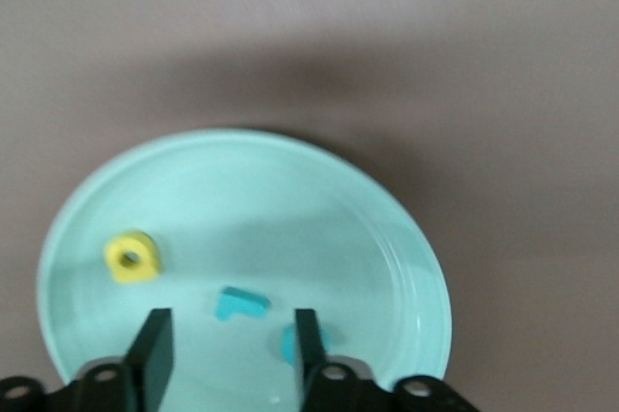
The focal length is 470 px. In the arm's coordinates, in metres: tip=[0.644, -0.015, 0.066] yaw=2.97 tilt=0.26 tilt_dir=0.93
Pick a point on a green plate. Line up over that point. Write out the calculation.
Green plate: at (261, 213)
Where the gripper would land: (256, 241)
Gap right in the image ~ 0.003 m
Gap up in the image ~ 0.015 m
Image right, in the arm's axes = (cos(yaw), sin(yaw)) = (cos(2.97), sin(2.97)) = (-0.985, 0.171)
Image up, in the arm's axes = (-sin(yaw), cos(yaw)) = (-0.171, -0.985)
Move = gap right * image right + gap up * image up = 0.003 * (-0.985, 0.171) + 0.015 * (-0.171, -0.985) = (-0.006, -0.014) m
Goal = tip + move = (0.644, -0.015) + (-0.006, -0.014) = (0.638, -0.029) m
Distance to move = sqrt((-0.006)**2 + (-0.014)**2) = 0.015 m
Lined up to begin with (within 0.02 m)? 0.015 < 0.02, so yes
